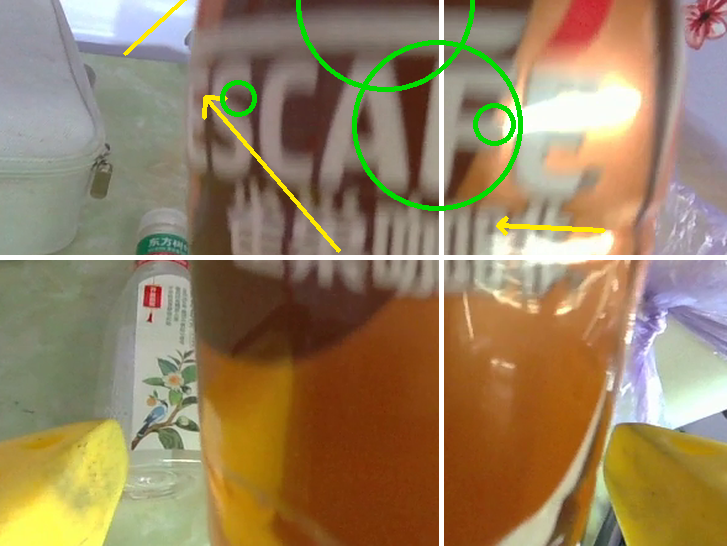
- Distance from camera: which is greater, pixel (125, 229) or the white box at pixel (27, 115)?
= pixel (125, 229)
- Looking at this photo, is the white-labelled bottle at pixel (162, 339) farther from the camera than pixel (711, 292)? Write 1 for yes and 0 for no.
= 1
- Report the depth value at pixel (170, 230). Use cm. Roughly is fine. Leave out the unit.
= 36
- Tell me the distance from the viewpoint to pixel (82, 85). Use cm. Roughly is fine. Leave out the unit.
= 35
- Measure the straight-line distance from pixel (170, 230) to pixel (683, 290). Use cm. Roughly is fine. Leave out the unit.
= 32
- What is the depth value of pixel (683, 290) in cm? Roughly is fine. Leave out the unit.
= 15
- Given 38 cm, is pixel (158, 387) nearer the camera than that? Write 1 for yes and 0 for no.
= 1
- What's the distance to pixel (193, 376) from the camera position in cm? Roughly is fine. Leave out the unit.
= 29
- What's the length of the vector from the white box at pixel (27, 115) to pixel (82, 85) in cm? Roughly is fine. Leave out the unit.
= 6
